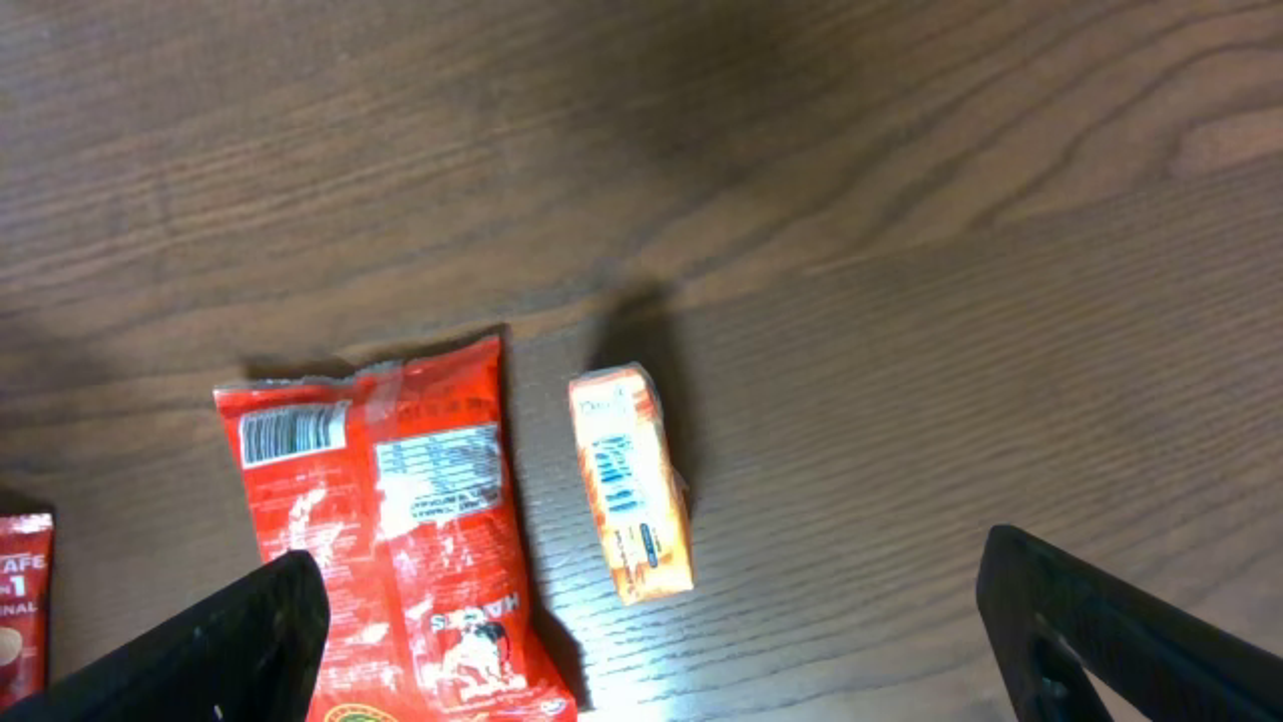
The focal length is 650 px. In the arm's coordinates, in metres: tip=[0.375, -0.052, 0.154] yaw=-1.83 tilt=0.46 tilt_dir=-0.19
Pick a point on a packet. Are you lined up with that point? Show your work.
Packet: pixel (626, 468)
Where the gripper would land: (649, 478)
Offset right in the picture ≈ -0.007 m
Offset up in the picture ≈ 0.003 m
Picture right, in the arm's axes = (cos(yaw), sin(yaw)) = (cos(-1.83), sin(-1.83)) = (-0.256, -0.967)
Picture up, in the arm's axes = (-sin(yaw), cos(yaw)) = (0.967, -0.256)
Move = offset right × picture right + offset up × picture up = -0.007 × (-0.256, -0.967) + 0.003 × (0.967, -0.256) = (0.005, 0.006) m
New position = tip + move = (0.375, -0.052) + (0.005, 0.006) = (0.380, -0.046) m
Distance to move = √(0.005² + 0.006²) = 0.008 m
Lined up (within 0.02 m)? 0.008 < 0.02, so yes
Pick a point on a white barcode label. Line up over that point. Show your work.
White barcode label: pixel (287, 432)
Where the gripper would land: (649, 478)
Offset right in the picture ≈ -0.131 m
Offset up in the picture ≈ 0.012 m
Picture right, in the arm's axes = (cos(yaw), sin(yaw)) = (cos(-1.83), sin(-1.83)) = (-0.256, -0.967)
Picture up, in the arm's axes = (-sin(yaw), cos(yaw)) = (0.967, -0.256)
Move = offset right × picture right + offset up × picture up = -0.131 × (-0.256, -0.967) + 0.012 × (0.967, -0.256) = (0.045, 0.124) m
New position = tip + move = (0.375, -0.052) + (0.045, 0.124) = (0.420, 0.072) m
Distance to move = √(0.045² + 0.124²) = 0.132 m
Lined up before moving (within 0.02 m)? 0.132 ≥ 0.02, so no
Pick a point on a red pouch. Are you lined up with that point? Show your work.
Red pouch: pixel (367, 450)
Where the gripper would land: (649, 478)
Offset right in the picture ≈ -0.101 m
Offset up in the picture ≈ 0.006 m
Picture right, in the arm's axes = (cos(yaw), sin(yaw)) = (cos(-1.83), sin(-1.83)) = (-0.256, -0.967)
Picture up, in the arm's axes = (-sin(yaw), cos(yaw)) = (0.967, -0.256)
Move = offset right × picture right + offset up × picture up = -0.101 × (-0.256, -0.967) + 0.006 × (0.967, -0.256) = (0.032, 0.096) m
New position = tip + move = (0.375, -0.052) + (0.032, 0.096) = (0.407, 0.044) m
Distance to move = √(0.032² + 0.096²) = 0.101 m
Lined up (within 0.02 m)? 0.101 ≥ 0.02, so no
